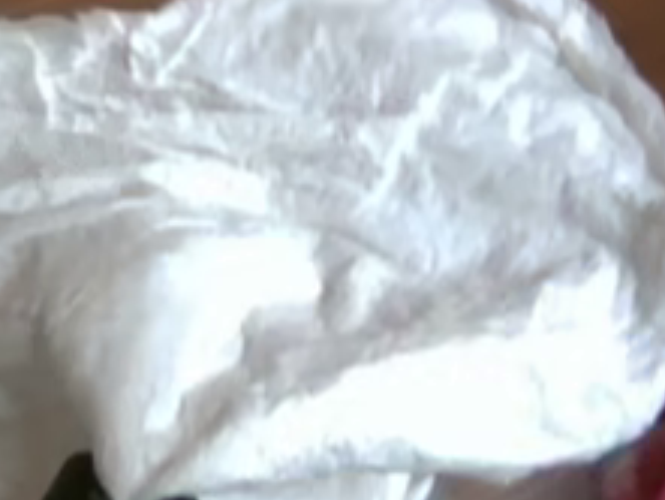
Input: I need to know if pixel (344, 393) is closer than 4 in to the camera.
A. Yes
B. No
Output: A
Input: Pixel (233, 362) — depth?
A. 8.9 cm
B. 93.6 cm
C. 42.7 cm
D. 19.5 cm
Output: A
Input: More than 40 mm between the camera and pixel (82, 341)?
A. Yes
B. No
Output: A
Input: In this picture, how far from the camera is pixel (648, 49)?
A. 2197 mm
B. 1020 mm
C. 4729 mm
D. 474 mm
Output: D
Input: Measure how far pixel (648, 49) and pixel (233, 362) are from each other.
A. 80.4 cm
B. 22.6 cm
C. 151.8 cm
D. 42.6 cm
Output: D
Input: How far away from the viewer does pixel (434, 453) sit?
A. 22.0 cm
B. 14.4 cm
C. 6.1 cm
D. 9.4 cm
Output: D
